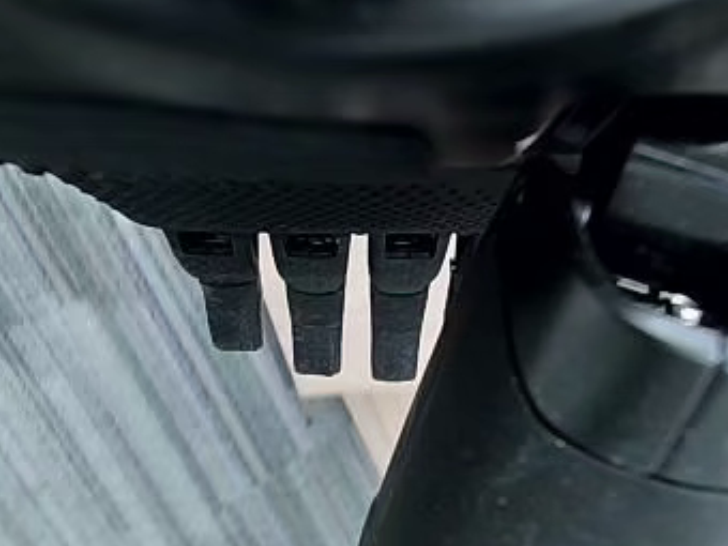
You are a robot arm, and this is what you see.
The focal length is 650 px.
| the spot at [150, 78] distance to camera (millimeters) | 53 |
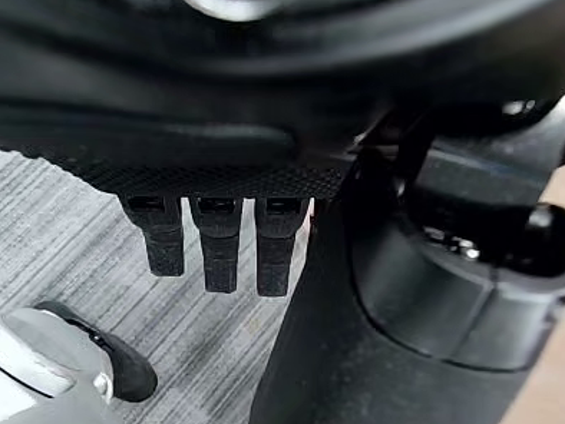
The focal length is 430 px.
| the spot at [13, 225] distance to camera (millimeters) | 514 |
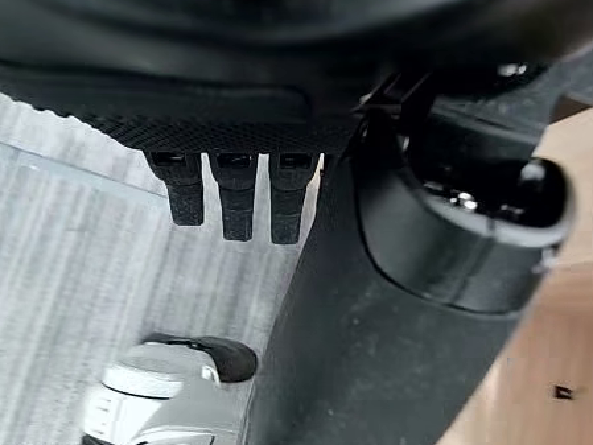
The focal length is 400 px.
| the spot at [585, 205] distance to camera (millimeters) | 440 |
